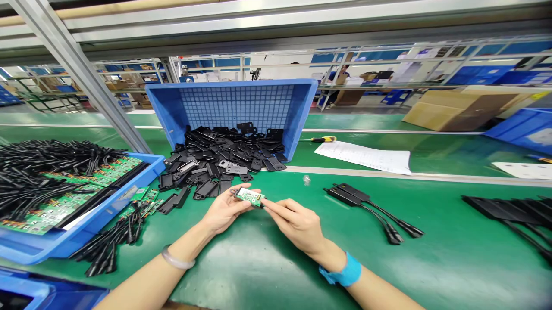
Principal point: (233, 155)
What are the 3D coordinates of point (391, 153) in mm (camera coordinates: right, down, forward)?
(676, -12, 584)

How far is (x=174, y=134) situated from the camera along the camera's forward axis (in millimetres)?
540

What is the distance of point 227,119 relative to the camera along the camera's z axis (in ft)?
2.002

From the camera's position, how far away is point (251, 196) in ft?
0.970

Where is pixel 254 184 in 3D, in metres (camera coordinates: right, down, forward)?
(0.068, 0.123, 0.442)

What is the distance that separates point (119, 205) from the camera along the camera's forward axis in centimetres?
36.2

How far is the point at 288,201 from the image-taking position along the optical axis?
0.840 ft

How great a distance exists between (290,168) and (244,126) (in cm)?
31.0

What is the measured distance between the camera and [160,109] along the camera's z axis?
17.81 inches

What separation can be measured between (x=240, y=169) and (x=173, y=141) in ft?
1.014

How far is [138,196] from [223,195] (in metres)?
0.257

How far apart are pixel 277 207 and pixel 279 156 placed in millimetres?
335

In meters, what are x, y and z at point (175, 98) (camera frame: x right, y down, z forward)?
(-0.222, -0.291, 0.523)

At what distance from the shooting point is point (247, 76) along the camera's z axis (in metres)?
3.351

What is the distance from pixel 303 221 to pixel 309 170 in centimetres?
31.6

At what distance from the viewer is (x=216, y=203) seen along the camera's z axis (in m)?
0.294

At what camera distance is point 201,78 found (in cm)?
304.8
